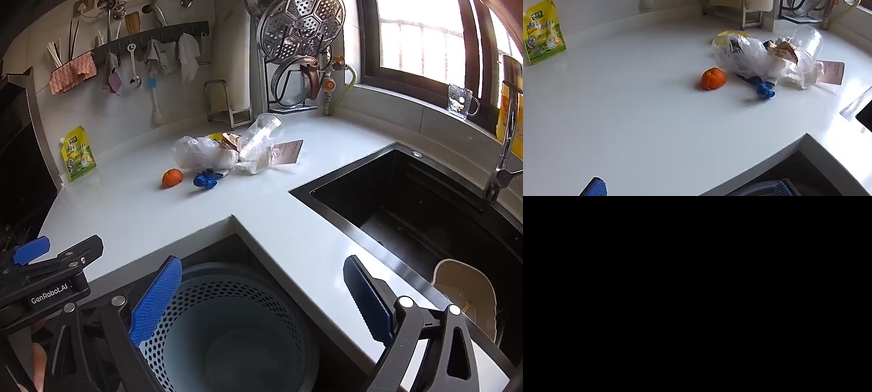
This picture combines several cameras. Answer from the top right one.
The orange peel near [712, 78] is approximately 1.8 inches in width.
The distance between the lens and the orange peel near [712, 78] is 12.7 inches.
